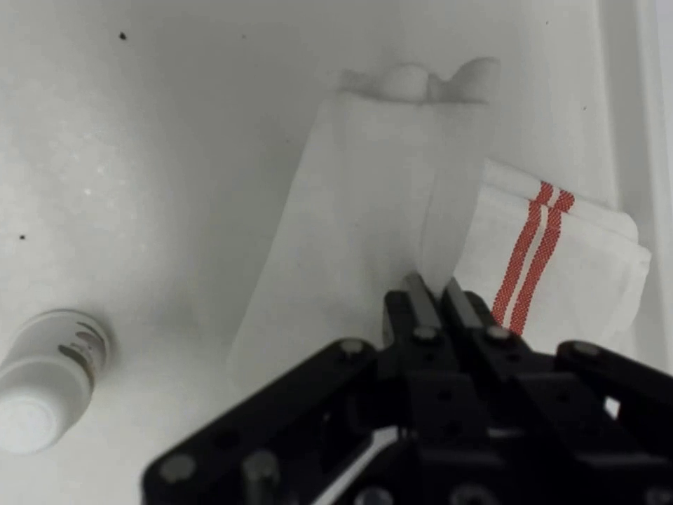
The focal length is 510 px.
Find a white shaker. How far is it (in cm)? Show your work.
Location: (54, 363)
Edge pixels: (5, 359), (87, 406)
Size in the image = sqrt((87 - 5)^2 + (406 - 359)^2) = 95 px
Actual size: about 3.8 cm
Depth = focal length * actual size / size in the image = 510 * 3.8 / 95 = 20.4 cm
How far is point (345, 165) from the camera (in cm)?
18.6
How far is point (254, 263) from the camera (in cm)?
27.8
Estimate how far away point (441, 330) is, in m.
0.132
